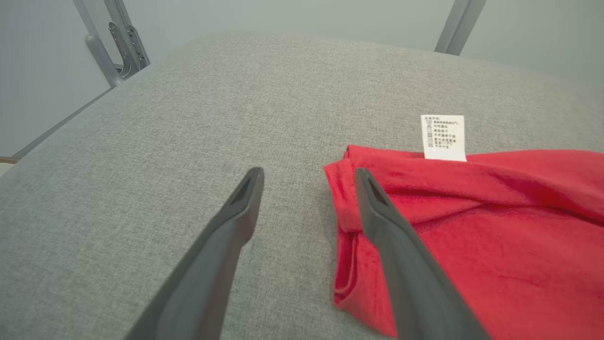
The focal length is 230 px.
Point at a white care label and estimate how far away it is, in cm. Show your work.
Pixel: (443, 130)
Edges: (422, 139), (464, 136)
Size in pixels = sqrt((464 - 422)**2 + (139 - 136)**2) = 42 px
Real size ~ 2.5 cm
Depth = focal length * real size / size in pixels = 230 * 2.5 / 42 = 13.7 cm
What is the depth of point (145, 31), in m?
0.753
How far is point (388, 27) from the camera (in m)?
0.606
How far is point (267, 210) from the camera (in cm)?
15.1
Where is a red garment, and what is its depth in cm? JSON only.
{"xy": [502, 210], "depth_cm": 14.1}
